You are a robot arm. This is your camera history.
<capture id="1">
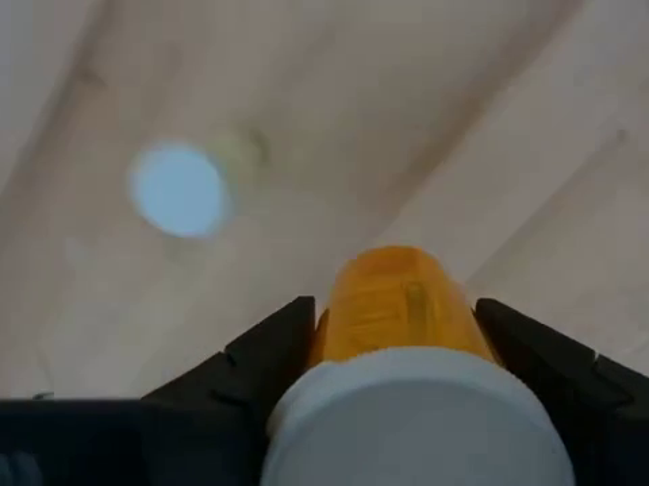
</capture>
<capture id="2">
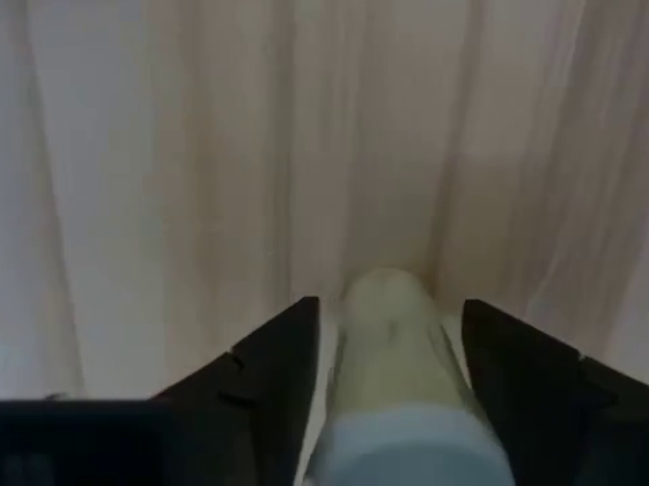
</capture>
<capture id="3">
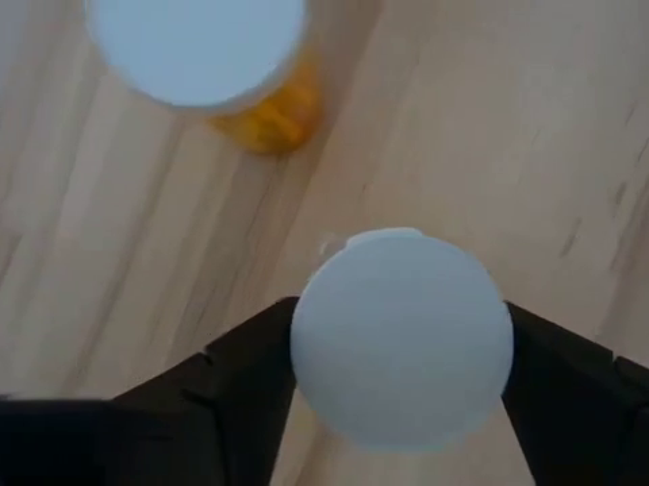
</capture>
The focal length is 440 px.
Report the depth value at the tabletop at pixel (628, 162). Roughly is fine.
Its depth is about 6 inches.
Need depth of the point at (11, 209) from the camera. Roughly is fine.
Roughly 6 inches.
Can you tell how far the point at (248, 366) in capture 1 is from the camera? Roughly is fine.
Close to 3 inches.
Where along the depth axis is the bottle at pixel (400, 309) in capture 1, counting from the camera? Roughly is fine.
3 inches.
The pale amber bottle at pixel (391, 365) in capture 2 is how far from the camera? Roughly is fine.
I'd say 3 inches.
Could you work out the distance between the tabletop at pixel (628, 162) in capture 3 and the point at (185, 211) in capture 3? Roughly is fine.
~6 inches
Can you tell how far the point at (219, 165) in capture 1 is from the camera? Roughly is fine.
5 inches or so.
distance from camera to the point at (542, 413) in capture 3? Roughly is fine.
Roughly 3 inches.
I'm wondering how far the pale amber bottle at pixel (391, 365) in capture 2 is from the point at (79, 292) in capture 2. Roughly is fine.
~3 inches
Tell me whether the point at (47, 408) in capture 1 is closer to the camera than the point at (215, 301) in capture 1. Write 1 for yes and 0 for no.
1
